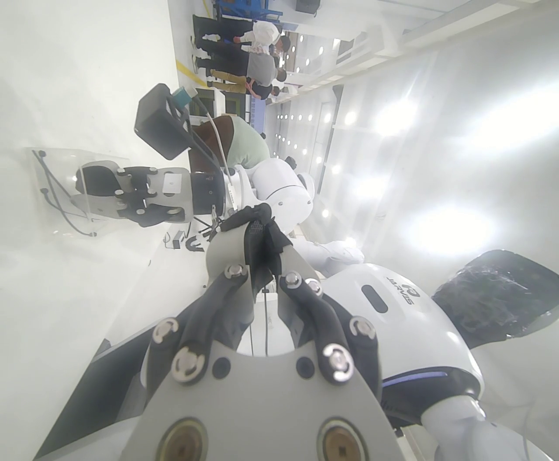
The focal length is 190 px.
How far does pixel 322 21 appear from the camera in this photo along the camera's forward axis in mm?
4028

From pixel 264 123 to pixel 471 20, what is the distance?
4.64m

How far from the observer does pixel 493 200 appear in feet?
9.72

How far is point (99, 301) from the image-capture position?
277 mm

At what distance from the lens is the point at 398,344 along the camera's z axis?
346 mm

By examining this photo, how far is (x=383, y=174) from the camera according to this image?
14.440 ft

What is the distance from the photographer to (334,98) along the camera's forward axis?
5577mm

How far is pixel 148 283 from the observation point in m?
1.84

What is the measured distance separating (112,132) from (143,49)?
0.783 feet

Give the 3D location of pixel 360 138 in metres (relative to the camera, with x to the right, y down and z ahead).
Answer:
(2.305, -2.291, 4.928)

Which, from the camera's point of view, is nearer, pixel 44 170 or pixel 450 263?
pixel 44 170

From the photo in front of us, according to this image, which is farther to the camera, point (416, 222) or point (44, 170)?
point (416, 222)

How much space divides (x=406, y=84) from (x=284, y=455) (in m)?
5.73

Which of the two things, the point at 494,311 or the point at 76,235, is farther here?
the point at 494,311

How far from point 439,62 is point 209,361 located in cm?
558.4

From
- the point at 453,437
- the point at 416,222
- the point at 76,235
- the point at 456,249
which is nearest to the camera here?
the point at 76,235

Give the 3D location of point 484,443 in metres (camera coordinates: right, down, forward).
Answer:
(0.292, 0.291, 0.263)

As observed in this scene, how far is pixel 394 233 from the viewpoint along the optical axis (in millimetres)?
4189

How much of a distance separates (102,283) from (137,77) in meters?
0.39

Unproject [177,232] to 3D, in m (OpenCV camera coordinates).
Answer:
(-1.212, 0.055, 2.579)

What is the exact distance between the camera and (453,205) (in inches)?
132.05

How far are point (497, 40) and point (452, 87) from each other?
0.64 metres

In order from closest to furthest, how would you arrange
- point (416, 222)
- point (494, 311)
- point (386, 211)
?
point (494, 311) < point (416, 222) < point (386, 211)
